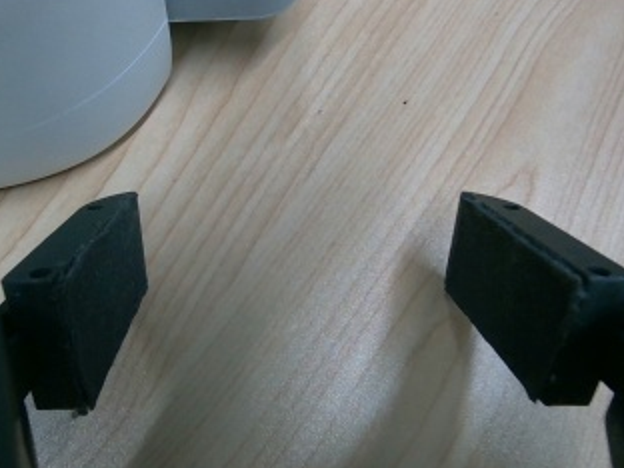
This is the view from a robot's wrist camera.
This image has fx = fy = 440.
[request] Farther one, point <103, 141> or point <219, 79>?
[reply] It would be point <219, 79>.
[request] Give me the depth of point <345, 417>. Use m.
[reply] Approximately 0.093 m.
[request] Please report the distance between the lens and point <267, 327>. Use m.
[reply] Looks like 0.099 m.
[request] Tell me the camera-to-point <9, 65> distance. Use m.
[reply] I'd estimate 0.079 m.
